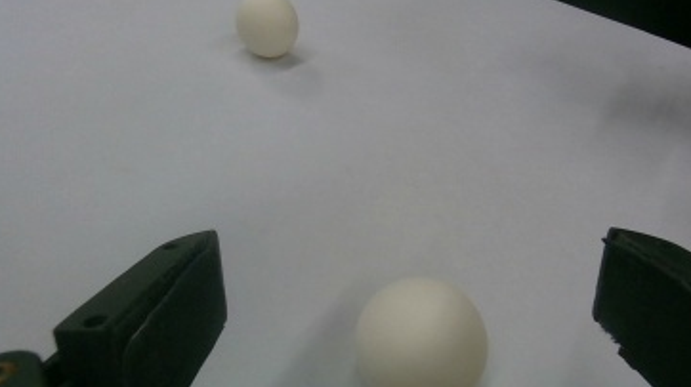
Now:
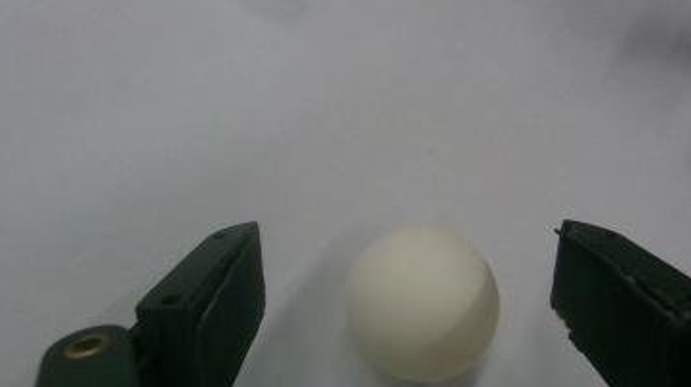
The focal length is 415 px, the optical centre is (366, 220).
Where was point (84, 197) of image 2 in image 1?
[130, 254]
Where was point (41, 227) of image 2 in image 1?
[93, 280]
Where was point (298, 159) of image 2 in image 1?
[313, 219]
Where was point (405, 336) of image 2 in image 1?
[404, 371]
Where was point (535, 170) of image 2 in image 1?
[527, 226]
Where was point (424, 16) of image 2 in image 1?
[425, 90]
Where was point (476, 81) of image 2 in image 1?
[471, 146]
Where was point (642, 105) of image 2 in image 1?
[627, 165]
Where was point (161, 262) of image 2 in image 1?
hidden
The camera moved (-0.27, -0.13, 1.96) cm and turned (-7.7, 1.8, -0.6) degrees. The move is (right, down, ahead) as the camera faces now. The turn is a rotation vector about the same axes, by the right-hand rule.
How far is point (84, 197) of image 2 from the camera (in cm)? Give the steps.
Match in image 1: (130, 254)
Lens distortion: small
Without the rotation = (130, 254) rotated by (7.7, -1.8, 0.6) degrees = (113, 196)
Parallax in x = 113 − 84 = 29 px
Pixels from centre = 113 − 366 = -253 px
Depth = (focal length × move right − pixels from centre × move ahead) ÷ parallax = (415 × (-0.27) − (-253) × 1.96) ÷ 29 = (-112.05 − (-495.88)) ÷ 29 = 383.83 ÷ 29 = 13.2 cm
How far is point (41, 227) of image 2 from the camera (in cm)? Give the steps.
Match in image 1: (93, 280)
Lens distortion: small
Without the rotation = (93, 280) rotated by (7.7, -1.8, 0.6) degrees = (76, 222)
Parallax in x = 76 − 41 = 35 px
Pixels from centre = 76 − 366 = -290 px
Depth = (focal length × move right − pixels from centre × move ahead) ÷ parallax = (415 × (-0.27) − (-290) × 1.96) ÷ 35 = (-112.05 − (-568.4)) ÷ 35 = 456.35 ÷ 35 = 13.0 cm
